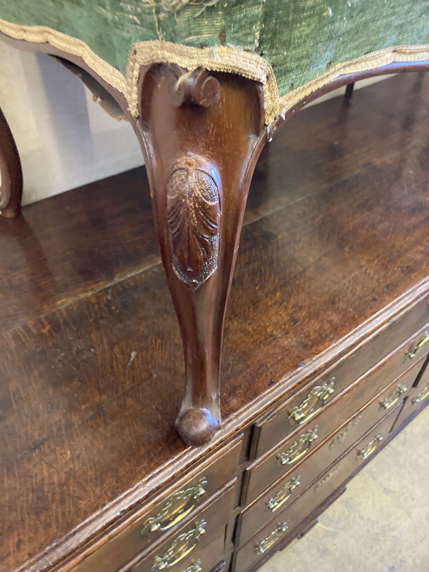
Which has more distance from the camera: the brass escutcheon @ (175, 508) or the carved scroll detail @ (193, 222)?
the brass escutcheon
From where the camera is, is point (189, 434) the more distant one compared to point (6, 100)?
no
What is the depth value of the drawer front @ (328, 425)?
about 76.7cm
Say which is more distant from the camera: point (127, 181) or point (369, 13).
point (127, 181)
